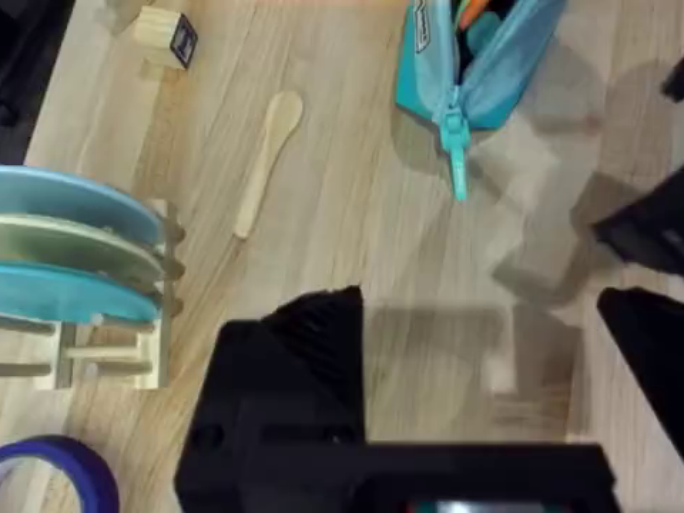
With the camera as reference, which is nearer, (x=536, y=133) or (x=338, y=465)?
(x=338, y=465)

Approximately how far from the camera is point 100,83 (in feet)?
1.314

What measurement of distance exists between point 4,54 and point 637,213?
1.583m

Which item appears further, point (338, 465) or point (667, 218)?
point (667, 218)

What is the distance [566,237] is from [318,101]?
0.643 ft

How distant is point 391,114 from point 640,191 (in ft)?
0.575

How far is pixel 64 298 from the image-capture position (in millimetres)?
290

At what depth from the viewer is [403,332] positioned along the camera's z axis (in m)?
0.336

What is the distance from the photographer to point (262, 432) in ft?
0.356

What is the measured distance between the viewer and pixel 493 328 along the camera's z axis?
33.0 cm

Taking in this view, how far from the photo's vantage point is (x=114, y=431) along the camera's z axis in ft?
1.140

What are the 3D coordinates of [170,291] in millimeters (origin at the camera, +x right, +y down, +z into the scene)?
(-116, 24, 357)

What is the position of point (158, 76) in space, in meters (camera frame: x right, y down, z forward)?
(-0.136, -0.134, 0.395)

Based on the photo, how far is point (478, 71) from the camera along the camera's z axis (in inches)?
11.56

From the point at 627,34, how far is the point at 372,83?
0.598ft

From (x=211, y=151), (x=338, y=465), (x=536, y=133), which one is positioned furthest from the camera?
(x=211, y=151)

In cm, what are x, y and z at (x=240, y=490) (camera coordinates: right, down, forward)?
(-1.9, 4.5, 10.0)

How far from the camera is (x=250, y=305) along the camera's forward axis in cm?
35.3

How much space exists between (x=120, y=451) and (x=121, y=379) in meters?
0.046

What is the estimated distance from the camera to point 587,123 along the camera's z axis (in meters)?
0.349

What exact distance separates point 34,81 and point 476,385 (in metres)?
1.519

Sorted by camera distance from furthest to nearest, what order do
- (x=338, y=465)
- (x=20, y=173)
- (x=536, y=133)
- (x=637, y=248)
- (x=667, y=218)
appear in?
(x=536, y=133)
(x=20, y=173)
(x=637, y=248)
(x=667, y=218)
(x=338, y=465)

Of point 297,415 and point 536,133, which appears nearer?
point 297,415
